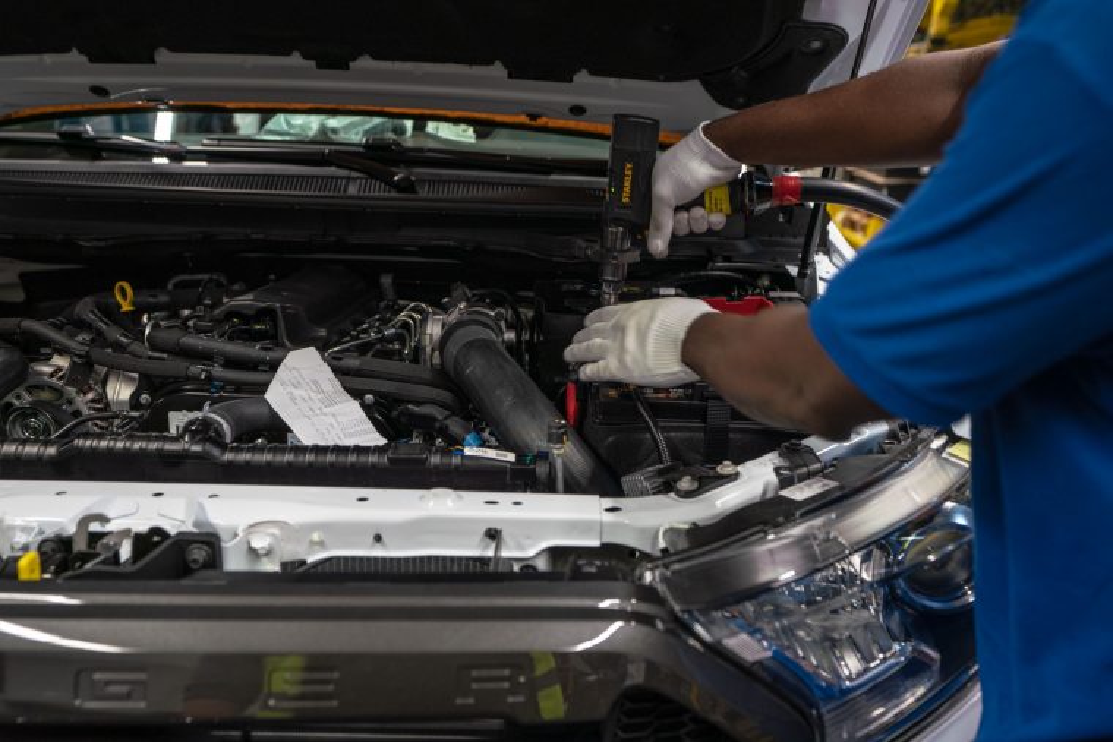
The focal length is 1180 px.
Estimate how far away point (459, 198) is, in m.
1.785
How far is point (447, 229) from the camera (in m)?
1.809
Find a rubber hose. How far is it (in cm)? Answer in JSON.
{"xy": [514, 401], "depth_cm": 144.6}
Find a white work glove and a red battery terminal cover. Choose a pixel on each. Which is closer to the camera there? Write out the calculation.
White work glove: at (637, 343), depth ≈ 132.9 cm
Red battery terminal cover: at (740, 305), depth ≈ 148.1 cm
Comparison: 132.9 < 148.1
Closer: white work glove
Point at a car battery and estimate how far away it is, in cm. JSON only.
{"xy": [677, 423], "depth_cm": 146.8}
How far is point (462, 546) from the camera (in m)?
1.209
